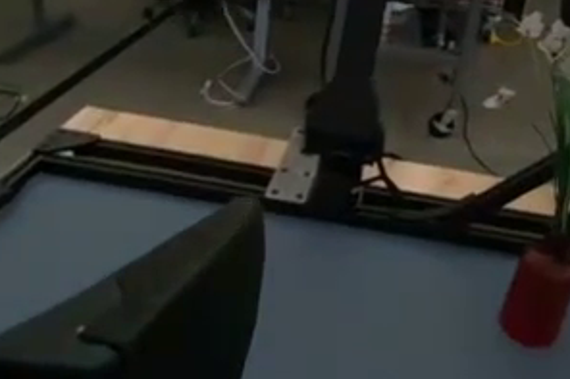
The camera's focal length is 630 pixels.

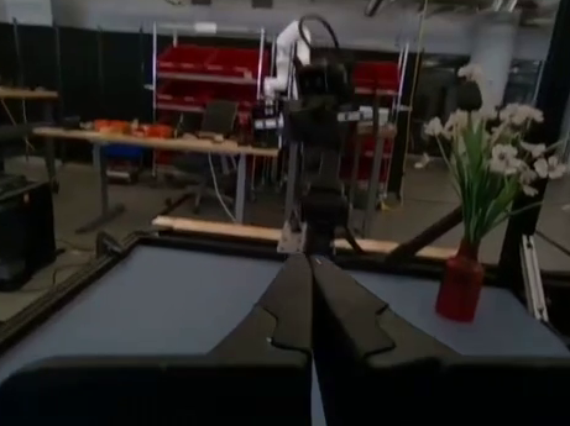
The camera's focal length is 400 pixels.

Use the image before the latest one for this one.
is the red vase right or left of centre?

right

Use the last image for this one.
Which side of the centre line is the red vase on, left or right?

right

